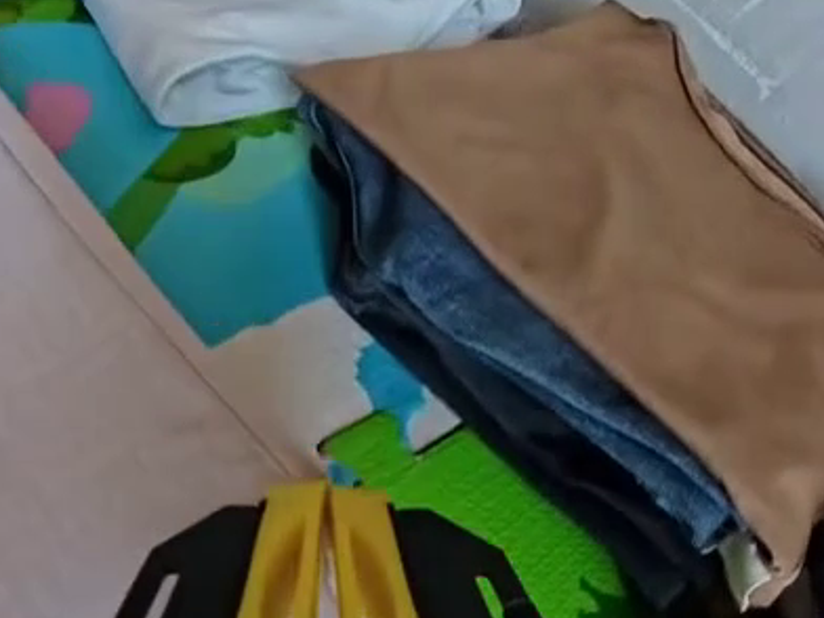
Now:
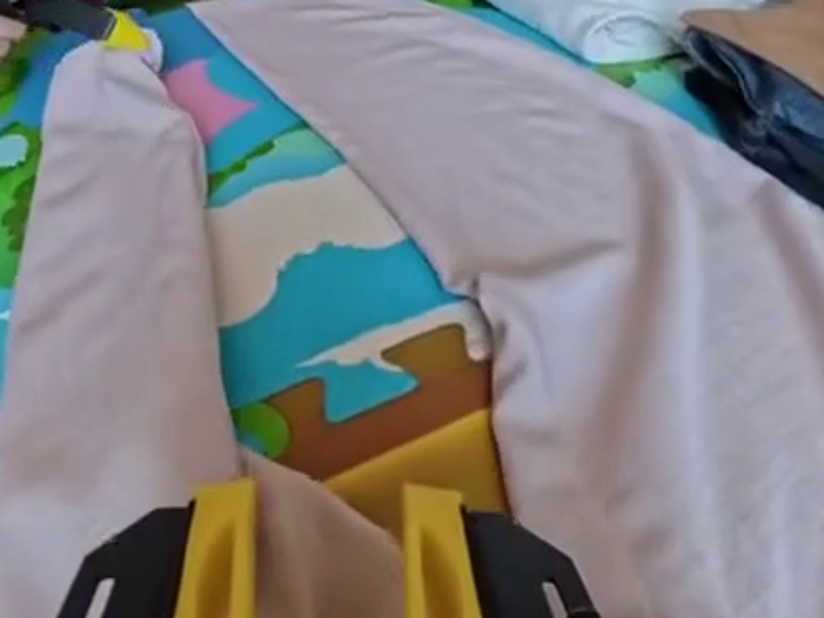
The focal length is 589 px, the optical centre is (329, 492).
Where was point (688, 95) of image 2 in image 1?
[311, 184]
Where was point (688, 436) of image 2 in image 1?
out of view
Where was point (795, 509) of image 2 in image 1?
out of view
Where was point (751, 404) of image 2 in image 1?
out of view
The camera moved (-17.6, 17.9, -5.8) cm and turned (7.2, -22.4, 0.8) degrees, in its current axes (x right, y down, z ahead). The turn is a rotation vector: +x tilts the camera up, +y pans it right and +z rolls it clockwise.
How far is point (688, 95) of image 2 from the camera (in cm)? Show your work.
Match in image 1: (311, 184)
Lens distortion: too large to triangulate
Depth by eye ≈ 34.4 cm
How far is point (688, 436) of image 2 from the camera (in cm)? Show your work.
Match in image 1: out of view, so can't triangulate
Depth by eye ≈ 20.6 cm
